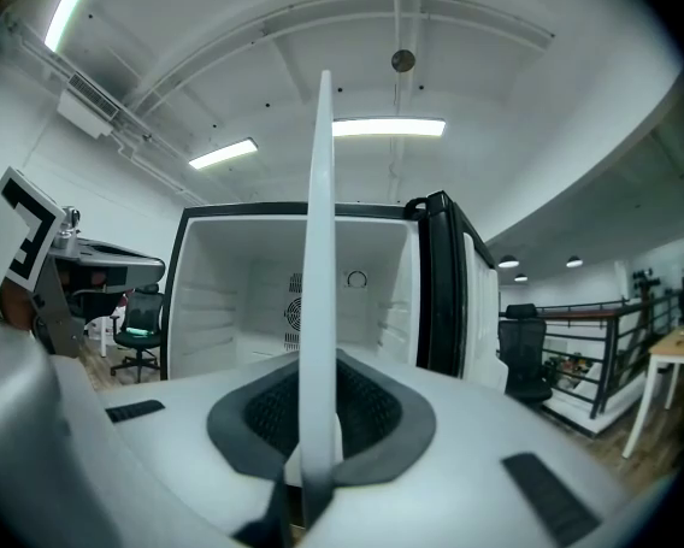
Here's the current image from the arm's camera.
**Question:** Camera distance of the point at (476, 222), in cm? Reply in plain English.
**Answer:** Seen from the camera, the point at (476, 222) lies at a depth of 284.8 cm.

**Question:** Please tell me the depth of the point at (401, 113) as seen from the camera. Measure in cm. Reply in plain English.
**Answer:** In this image, the depth of the point at (401, 113) is roughly 192.4 cm.

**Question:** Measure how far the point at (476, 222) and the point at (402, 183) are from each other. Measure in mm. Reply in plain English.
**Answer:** Going straight from the point at (476, 222) to the point at (402, 183) covers 1642 mm.

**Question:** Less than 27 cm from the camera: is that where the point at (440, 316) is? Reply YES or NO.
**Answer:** YES

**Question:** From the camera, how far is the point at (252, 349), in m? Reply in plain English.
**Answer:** The point at (252, 349) lies at roughly 0.403 m from the camera.

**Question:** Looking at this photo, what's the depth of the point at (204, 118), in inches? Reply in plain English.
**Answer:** In this image, the depth of the point at (204, 118) is roughly 70.2 in.

